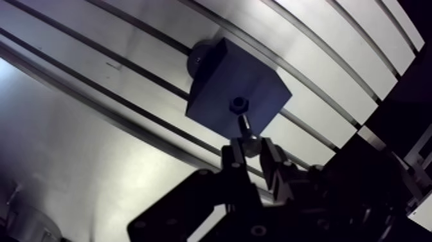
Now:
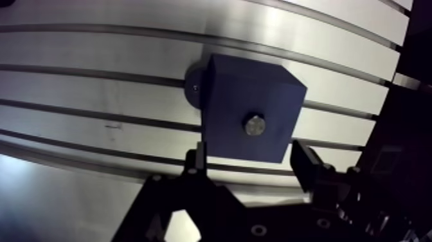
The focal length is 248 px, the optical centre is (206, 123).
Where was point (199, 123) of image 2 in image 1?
[188, 91]
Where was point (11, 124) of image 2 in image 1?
[17, 29]
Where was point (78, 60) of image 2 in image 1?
out of view
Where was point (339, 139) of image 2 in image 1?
[299, 154]
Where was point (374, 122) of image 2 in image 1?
[334, 153]
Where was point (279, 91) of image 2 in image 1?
[269, 88]
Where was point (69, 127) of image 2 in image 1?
[72, 51]
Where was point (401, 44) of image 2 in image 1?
[382, 99]
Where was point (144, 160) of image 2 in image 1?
[126, 106]
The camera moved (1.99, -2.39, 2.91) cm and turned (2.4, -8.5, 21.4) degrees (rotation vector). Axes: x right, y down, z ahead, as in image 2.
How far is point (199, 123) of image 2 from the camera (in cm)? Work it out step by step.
Same point in image 1: (188, 91)
Lens distortion: small
Without the rotation = (188, 91) rotated by (-2.4, 8.5, -21.4) degrees = (216, 103)
Shift in y = 103 − 123 = -20 px
Pixels from centre = 103 − 123 = -20 px
Depth = (focal length × move down − pixels from centre × move ahead) / shift = (248 × (-2.39) − (-20) × 2.91) / (-20) = (-592.72 − (-58.2)) / (-20) = -534.52 / (-20) = 26.7 cm
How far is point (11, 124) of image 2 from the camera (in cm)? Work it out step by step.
Same point in image 1: (17, 29)
Lens distortion: too large to triangulate
Depth ≈ 26.8 cm
